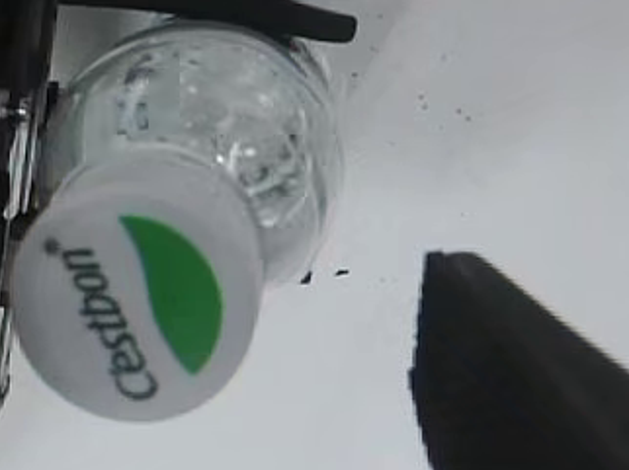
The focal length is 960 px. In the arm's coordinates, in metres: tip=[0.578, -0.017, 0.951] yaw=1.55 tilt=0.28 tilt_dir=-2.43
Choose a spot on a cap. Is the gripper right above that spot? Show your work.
Cap: pixel (137, 272)
Going straight down, the gripper lands at: (175, 331)
Error right in the picture ≈ -0.005 m
Error up in the picture ≈ 0.009 m
Picture right, in the arm's axes = (cos(yaw), sin(yaw)) = (cos(1.55), sin(1.55)) = (0.021, 1.000)
Picture up, in the arm's axes = (-sin(yaw), cos(yaw)) = (-1.000, 0.021)
Move = error right × picture right + error up × picture up = -0.005 × (0.021, 1.000) + 0.009 × (-1.000, 0.021) = (-0.009, -0.005) m
Goal = tip + move = (0.578, -0.017) + (-0.009, -0.005) = (0.569, -0.022) m
Length of the move = √((-0.009)² + (-0.005)²) = 0.010 m
Lined up (within 0.02 m)? 0.010 < 0.02, so yes
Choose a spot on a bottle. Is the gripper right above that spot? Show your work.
Bottle: pixel (190, 174)
Going straight down, the gripper lands at: (175, 331)
Error right in the picture ≈ 0.000 m
Error up in the picture ≈ 0.018 m
Picture right, in the arm's axes = (cos(yaw), sin(yaw)) = (cos(1.55), sin(1.55)) = (0.021, 1.000)
Picture up, in the arm's axes = (-sin(yaw), cos(yaw)) = (-1.000, 0.021)
Move = error right × picture right + error up × picture up = 0.000 × (0.021, 1.000) + 0.018 × (-1.000, 0.021) = (-0.018, 0.000) m
Goal = tip + move = (0.578, -0.017) + (-0.018, 0.000) = (0.560, -0.017) m
Length of the move = √((-0.018)² + 0.000²) = 0.018 m
Lined up (within 0.02 m)? 0.018 < 0.02, so yes
